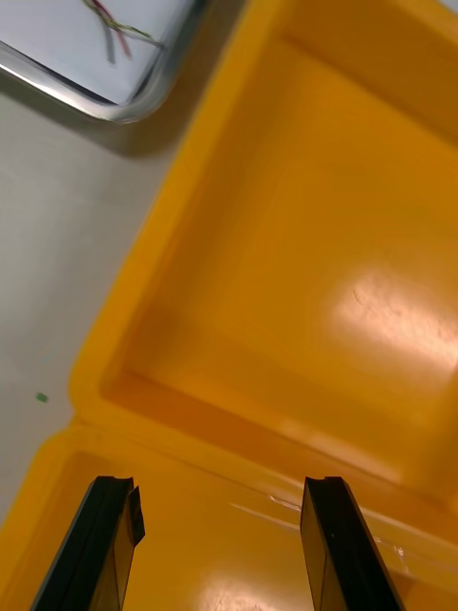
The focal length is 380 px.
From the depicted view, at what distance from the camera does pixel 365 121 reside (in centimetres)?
28.6

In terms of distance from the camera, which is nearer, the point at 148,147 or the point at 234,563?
the point at 148,147

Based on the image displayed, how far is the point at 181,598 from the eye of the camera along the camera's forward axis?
0.288 meters

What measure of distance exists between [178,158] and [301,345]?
0.162 m

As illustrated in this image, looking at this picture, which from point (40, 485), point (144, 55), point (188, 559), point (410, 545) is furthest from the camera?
point (188, 559)

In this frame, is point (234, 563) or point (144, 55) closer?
point (144, 55)

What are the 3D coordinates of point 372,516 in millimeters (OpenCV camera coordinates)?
(95, 133, 234)

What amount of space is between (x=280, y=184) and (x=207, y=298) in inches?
3.93

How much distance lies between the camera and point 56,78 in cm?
24.5

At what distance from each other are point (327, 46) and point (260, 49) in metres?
0.092

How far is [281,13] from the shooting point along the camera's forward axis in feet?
0.694

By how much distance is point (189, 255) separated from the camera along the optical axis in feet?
0.892

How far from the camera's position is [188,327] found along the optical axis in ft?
0.904

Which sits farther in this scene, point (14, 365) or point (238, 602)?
point (238, 602)

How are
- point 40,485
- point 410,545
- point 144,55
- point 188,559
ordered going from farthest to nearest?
point 188,559
point 144,55
point 410,545
point 40,485

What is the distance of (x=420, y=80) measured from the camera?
0.860 ft

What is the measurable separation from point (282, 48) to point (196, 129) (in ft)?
0.419

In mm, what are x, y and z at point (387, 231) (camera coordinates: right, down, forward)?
(130, -58, 293)

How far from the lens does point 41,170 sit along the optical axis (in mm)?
257

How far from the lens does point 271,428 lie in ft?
0.948

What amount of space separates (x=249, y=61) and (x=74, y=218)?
0.492ft

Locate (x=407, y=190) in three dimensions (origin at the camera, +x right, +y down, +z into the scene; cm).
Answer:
(14.7, -9.0, 29.4)

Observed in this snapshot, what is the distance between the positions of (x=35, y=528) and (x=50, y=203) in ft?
0.659
